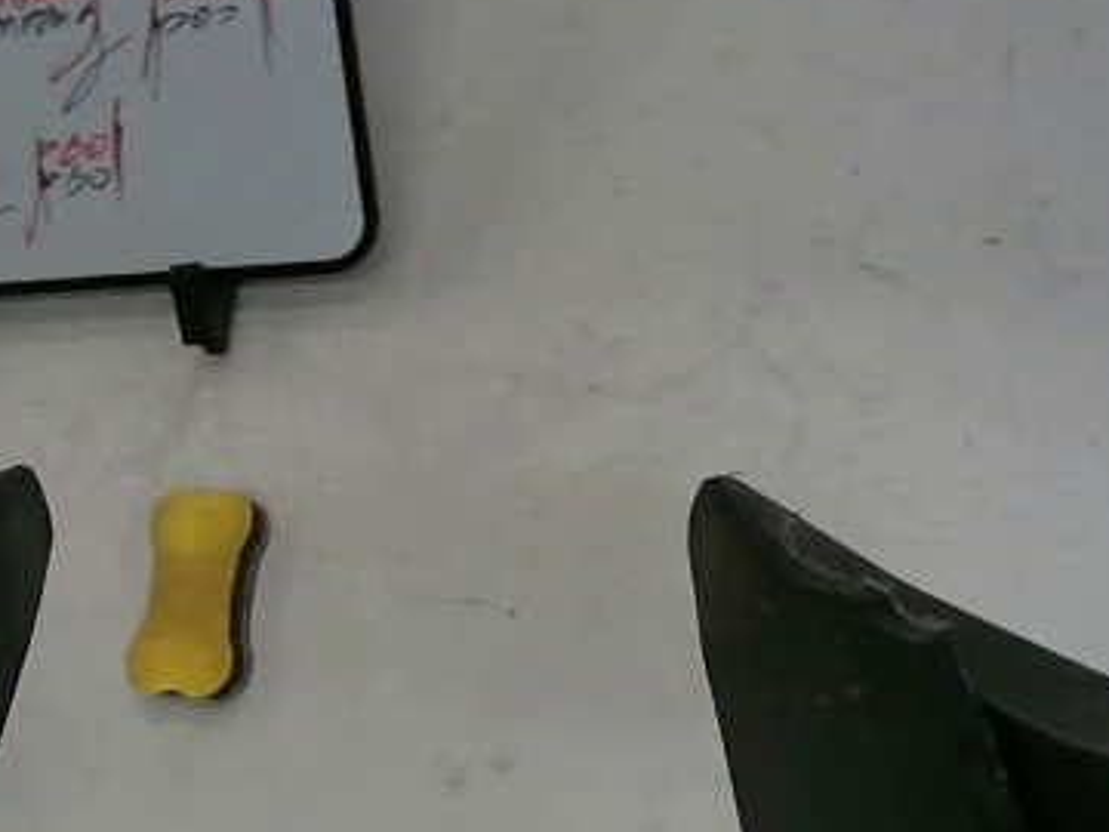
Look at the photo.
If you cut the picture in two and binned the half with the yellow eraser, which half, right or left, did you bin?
left
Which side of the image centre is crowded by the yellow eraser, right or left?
left
